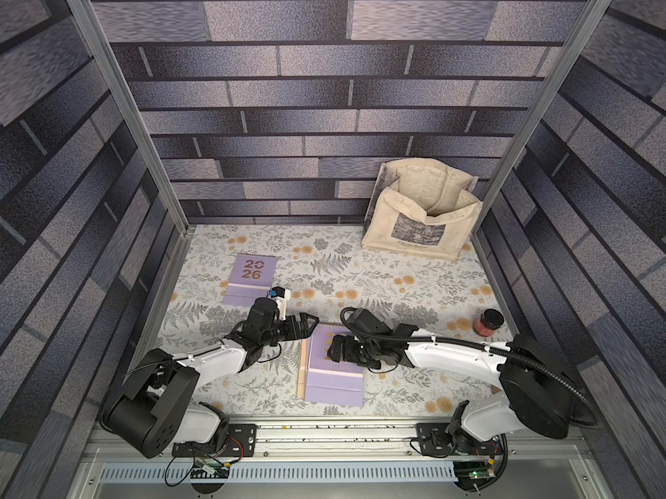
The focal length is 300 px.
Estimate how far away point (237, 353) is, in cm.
61.7
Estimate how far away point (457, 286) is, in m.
1.05
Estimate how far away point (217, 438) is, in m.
0.66
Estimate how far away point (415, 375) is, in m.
0.86
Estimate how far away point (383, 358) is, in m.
0.64
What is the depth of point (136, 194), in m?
0.96
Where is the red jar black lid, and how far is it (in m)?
(490, 320), 0.876 m
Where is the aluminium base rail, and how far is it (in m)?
(390, 452), 0.745 m
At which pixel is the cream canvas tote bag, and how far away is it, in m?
(428, 208), 1.135 m
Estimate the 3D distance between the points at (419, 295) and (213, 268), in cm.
73.9
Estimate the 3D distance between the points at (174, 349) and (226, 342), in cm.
37.4
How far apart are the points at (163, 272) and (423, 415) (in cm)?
99.3
